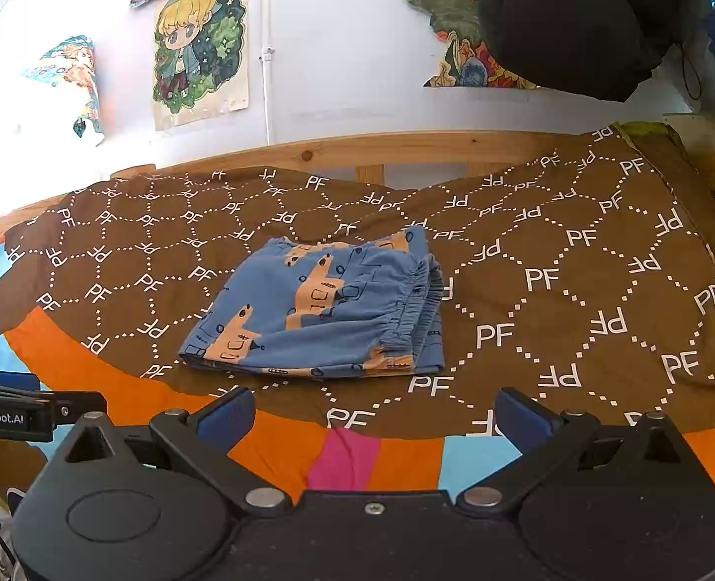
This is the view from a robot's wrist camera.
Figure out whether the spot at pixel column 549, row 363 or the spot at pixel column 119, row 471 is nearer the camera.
spot at pixel column 119, row 471
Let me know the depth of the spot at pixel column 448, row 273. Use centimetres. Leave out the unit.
35.5
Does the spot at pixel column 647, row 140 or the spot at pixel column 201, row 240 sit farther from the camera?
spot at pixel column 201, row 240
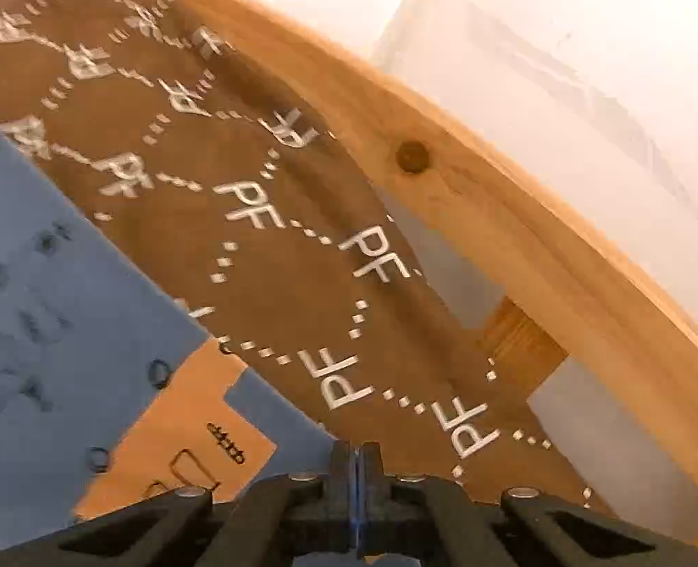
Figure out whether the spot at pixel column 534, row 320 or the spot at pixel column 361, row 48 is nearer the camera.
spot at pixel column 534, row 320
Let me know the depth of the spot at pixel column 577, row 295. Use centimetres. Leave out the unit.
24.3
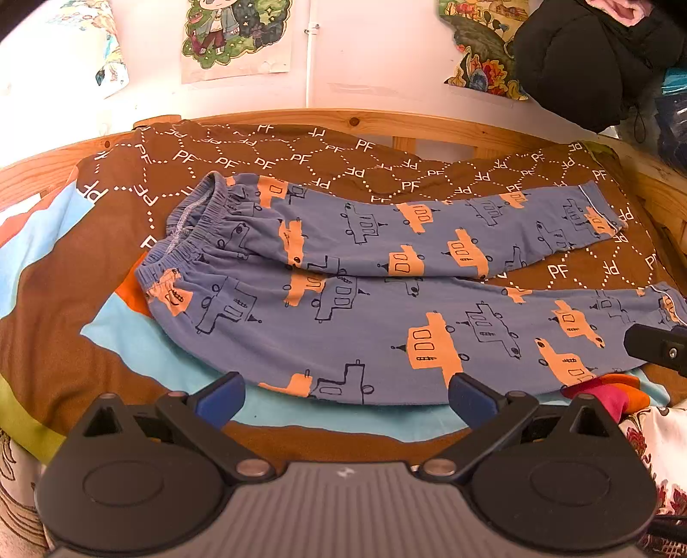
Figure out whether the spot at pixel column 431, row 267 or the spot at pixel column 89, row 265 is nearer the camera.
spot at pixel column 89, row 265
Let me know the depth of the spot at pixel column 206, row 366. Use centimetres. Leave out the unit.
21.2
